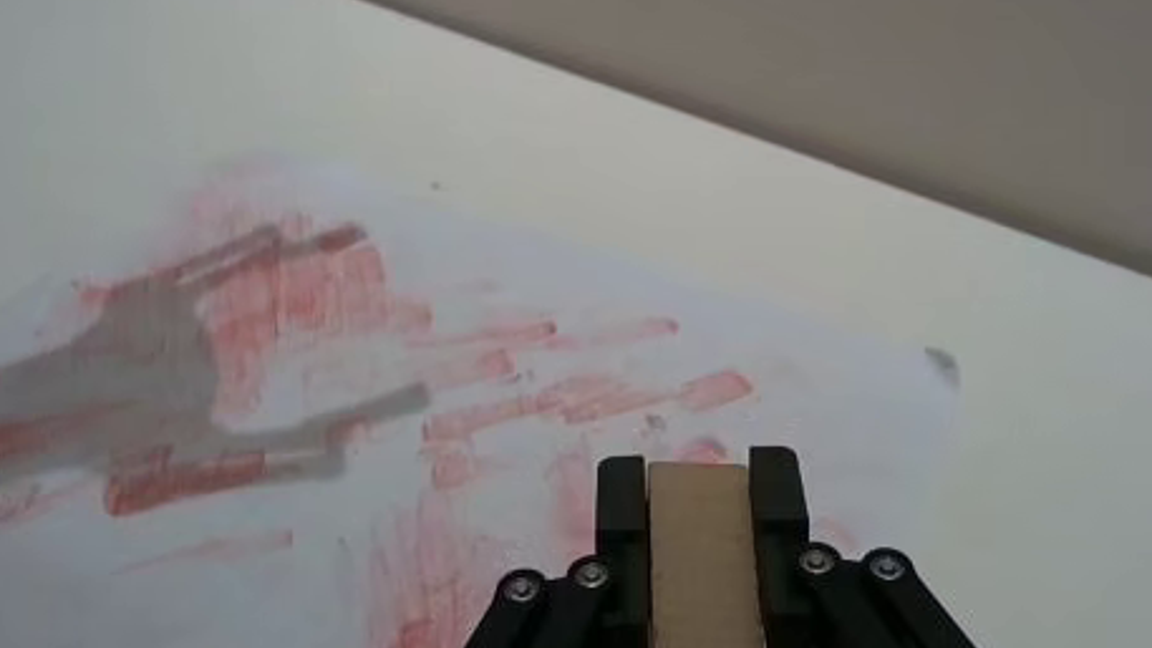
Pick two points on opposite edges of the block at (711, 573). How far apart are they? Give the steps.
Physical span ≈ 1.6 cm
Edges: (652, 575), (758, 573)
Apparent span = sqrt((758 - 652)^2 + (575 - 573)^2) = 106 px
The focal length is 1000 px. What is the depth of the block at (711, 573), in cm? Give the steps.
Distance from the camera = focal length * physical span / apparent span = 1000 * 1.6 / 106 = 15.1 cm
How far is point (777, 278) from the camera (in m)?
0.342
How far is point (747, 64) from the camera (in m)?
0.399
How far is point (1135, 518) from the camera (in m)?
0.267
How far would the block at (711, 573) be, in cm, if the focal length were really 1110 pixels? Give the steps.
Distance from the camera = focal length * physical span / apparent span = 1110 * 1.6 / 106 = 16.8 cm
